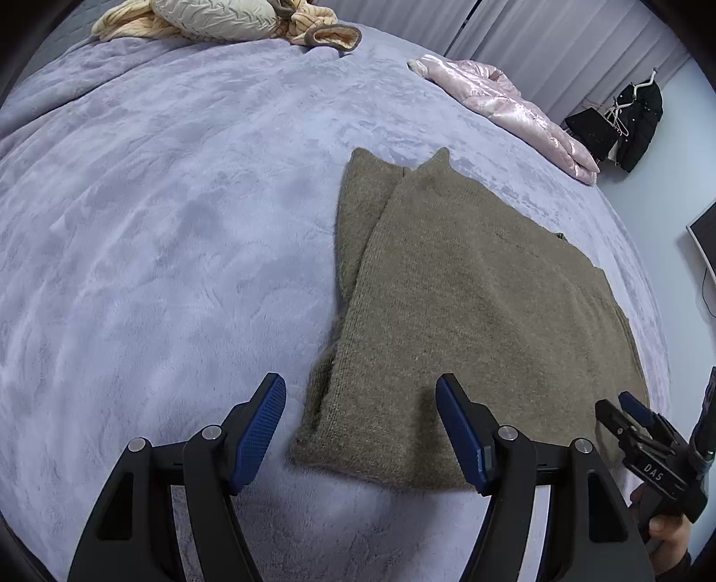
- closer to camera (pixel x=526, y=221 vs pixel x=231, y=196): pixel x=231, y=196
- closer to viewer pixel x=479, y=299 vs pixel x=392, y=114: pixel x=479, y=299
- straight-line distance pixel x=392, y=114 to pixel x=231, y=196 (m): 0.256
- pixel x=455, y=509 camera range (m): 0.108
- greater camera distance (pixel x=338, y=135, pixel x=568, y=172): pixel x=568, y=172
